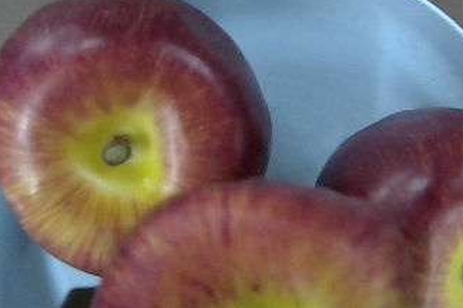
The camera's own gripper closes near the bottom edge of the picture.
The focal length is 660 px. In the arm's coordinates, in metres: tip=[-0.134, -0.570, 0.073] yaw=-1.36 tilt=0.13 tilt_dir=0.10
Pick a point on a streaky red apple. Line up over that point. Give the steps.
Streaky red apple: at (123, 101)
Where the gripper would land: (282, 236)
Error right in the image ≈ -0.040 m
Error up in the image ≈ 0.051 m
Image right, in the arm's axes = (cos(yaw), sin(yaw)) = (cos(-1.36), sin(-1.36)) = (0.209, -0.978)
Image up, in the arm's axes = (-sin(yaw), cos(yaw)) = (0.978, 0.209)
Move = error right × image right + error up × image up = -0.040 × (0.209, -0.978) + 0.051 × (0.978, 0.209) = (0.042, 0.050) m
Goal = tip + move = (-0.134, -0.570) + (0.042, 0.050) = (-0.092, -0.520) m
Length of the move = √(0.042² + 0.050²) = 0.065 m
Lined up already (within 0.02 m)? 0.065 ≥ 0.02, so no
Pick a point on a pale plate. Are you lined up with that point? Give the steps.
Pale plate: at (345, 47)
Where the gripper would land: (282, 236)
Error right in the image ≈ 0.022 m
Error up in the image ≈ 0.065 m
Image right, in the arm's axes = (cos(yaw), sin(yaw)) = (cos(-1.36), sin(-1.36)) = (0.209, -0.978)
Image up, in the arm's axes = (-sin(yaw), cos(yaw)) = (0.978, 0.209)
Move = error right × image right + error up × image up = 0.022 × (0.209, -0.978) + 0.065 × (0.978, 0.209) = (0.068, -0.008) m
Goal = tip + move = (-0.134, -0.570) + (0.068, -0.008) = (-0.066, -0.578) m
Length of the move = √(0.068² + (-0.008)²) = 0.068 m
Lined up (within 0.02 m)? 0.068 ≥ 0.02, so no
